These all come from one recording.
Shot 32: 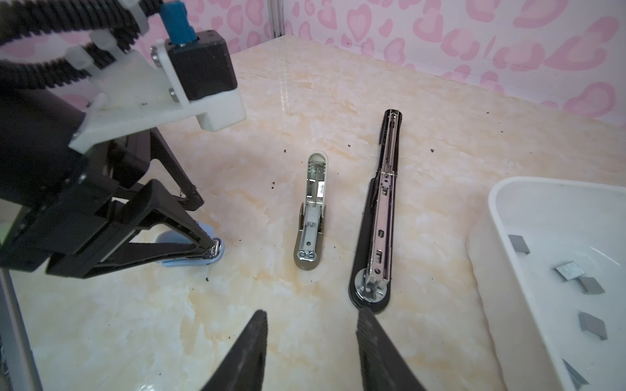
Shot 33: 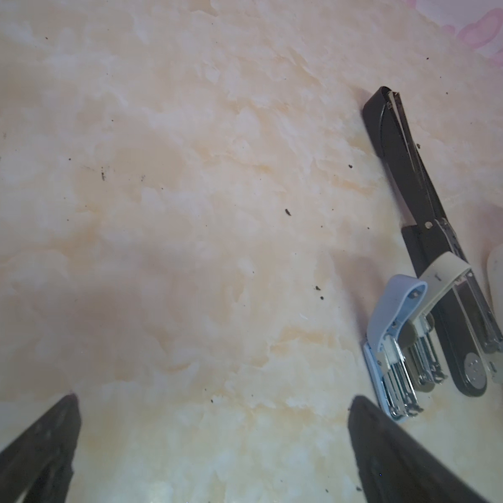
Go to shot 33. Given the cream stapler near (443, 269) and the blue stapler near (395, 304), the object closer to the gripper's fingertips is the blue stapler.
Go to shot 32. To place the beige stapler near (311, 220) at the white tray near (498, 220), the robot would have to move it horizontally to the right in the image.
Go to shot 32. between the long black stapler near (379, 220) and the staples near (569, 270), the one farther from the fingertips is the staples.
